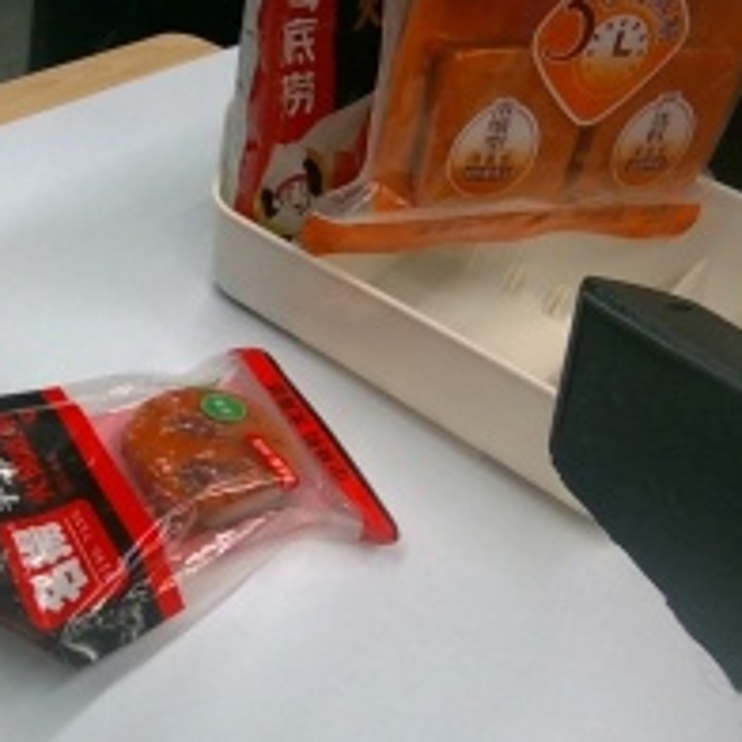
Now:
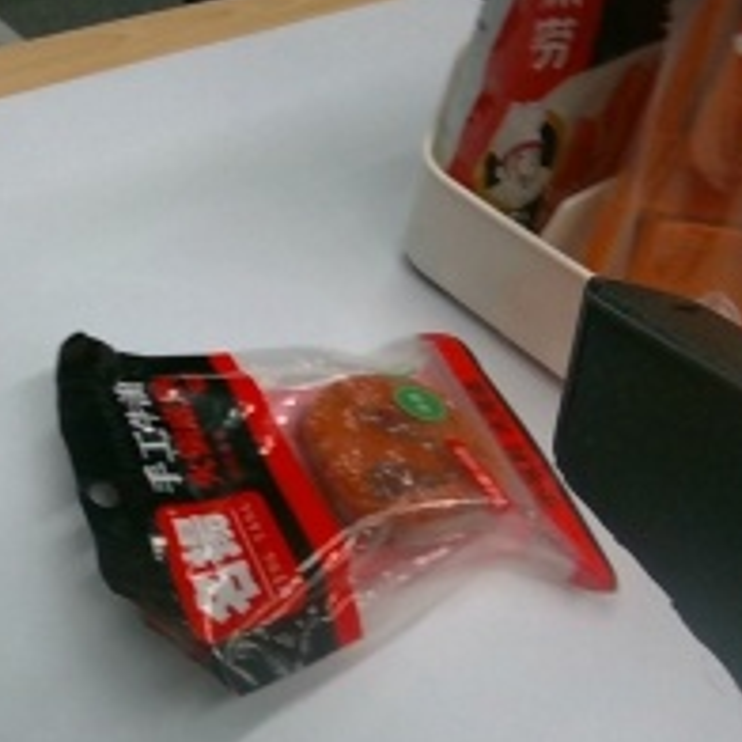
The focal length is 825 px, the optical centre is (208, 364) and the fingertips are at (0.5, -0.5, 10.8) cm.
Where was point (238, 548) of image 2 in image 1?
[70, 548]
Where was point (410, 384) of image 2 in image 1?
[216, 392]
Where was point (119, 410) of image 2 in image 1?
out of view
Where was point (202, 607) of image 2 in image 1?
[40, 602]
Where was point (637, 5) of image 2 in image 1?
[364, 61]
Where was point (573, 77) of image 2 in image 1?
[323, 119]
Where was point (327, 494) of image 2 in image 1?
[145, 493]
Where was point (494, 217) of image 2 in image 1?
[278, 244]
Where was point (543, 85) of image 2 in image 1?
[298, 127]
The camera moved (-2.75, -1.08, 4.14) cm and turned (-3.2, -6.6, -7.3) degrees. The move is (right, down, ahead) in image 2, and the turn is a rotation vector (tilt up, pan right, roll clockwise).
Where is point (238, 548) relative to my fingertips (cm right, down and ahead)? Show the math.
In image 1: (70, 548)
Lens distortion: small
Corrected for the turn = (70, 548) rotated by (3.2, 6.6, 7.3) degrees = (148, 486)
Parallax in x = 148 − 238 = -90 px
Pixels from centre = 148 − 208 = -60 px
Depth = (focal length × move right − pixels from centre × move ahead) ÷ parallax = (825 × (-2.75) − (-60) × 4.14) ÷ (-90) = (-2268.75 − (-248.4)) ÷ (-90) = -2020.35 ÷ (-90) = 22.4 cm
Right of the camera = (x − centre x) × depth ÷ focal length = (238 − 208) × 22.4 ÷ 825 = 0.8 cm
Down from the camera = (y − centre y) × depth ÷ focal length = (548 − 364) × 22.4 ÷ 825 = 5.0 cm
Offset = (right, down, depth) − fingertips = (0.8, 5.0, 22.4) − (0.5, -0.5, 10.8) = (0.3, 5.5, 11.6) cm
Between the fingers? no
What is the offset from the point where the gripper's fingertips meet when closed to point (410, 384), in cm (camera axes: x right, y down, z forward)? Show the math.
In image 1: (216, 392)
Lens distortion: small
Corrected for the turn = (216, 392) rotated by (3.2, 6.6, 7.3) degrees = (311, 353)
Parallax in x = 311 − 410 = -99 px
Pixels from centre = 311 − 208 = 103 px
Depth = (focal length × move right − pixels from centre × move ahead) ÷ parallax = (825 × (-2.75) − 103 × 4.14) ÷ (-99) = (-2268.75 − 426.42) ÷ (-99) = -2695.17 ÷ (-99) = 27.2 cm
Right of the camera = (x − centre x) × depth ÷ focal length = (410 − 208) × 27.2 ÷ 825 = 6.7 cm
Down from the camera = (y − centre y) × depth ÷ focal length = (384 − 364) × 27.2 ÷ 825 = 0.7 cm
Offset = (right, down, depth) − fingertips = (6.7, 0.7, 27.2) − (0.5, -0.5, 10.8) = (6.2, 1.2, 16.4) cm
Between the fingers? no
